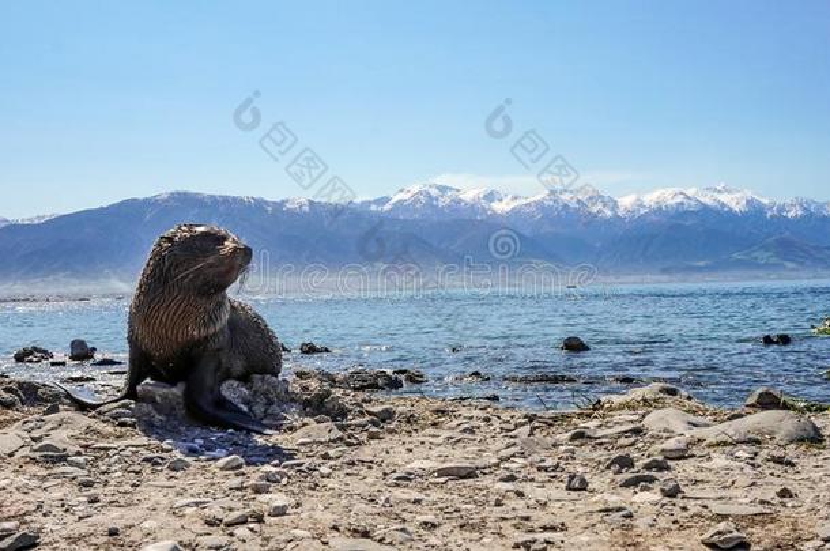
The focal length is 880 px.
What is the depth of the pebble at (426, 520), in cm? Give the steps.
Opposite edges: (416, 520), (440, 521)
Actual size ≈ 17.5 cm
Apparent size = √((440 − 416)² + (521 − 520)²) = 24 px
Distance from the camera = focal length × actual size / apparent size = 880 × 17.5 / 24 = 641.7 cm
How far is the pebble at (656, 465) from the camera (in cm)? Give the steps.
Opposite edges: (639, 465), (670, 465)
Actual size ≈ 29.2 cm
Apparent size = 670 − 639 = 31 px
Distance from the camera = focal length × actual size / apparent size = 880 × 29.2 / 31 = 828.9 cm
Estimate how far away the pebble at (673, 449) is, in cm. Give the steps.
Opposite edges: (656, 450), (690, 447)
Actual size ≈ 34.0 cm
Apparent size = √((690 − 656)² + (450 − 447)²) = 34 px
Distance from the camera = focal length × actual size / apparent size = 880 × 34.0 / 34 = 880.0 cm
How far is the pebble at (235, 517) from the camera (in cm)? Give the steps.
Opposite edges: (222, 521), (249, 515)
Actual size ≈ 19.4 cm
Apparent size = √((249 − 222)² + (521 − 515)²) = 28 px
Distance from the camera = focal length × actual size / apparent size = 880 × 19.4 / 28 = 609.7 cm
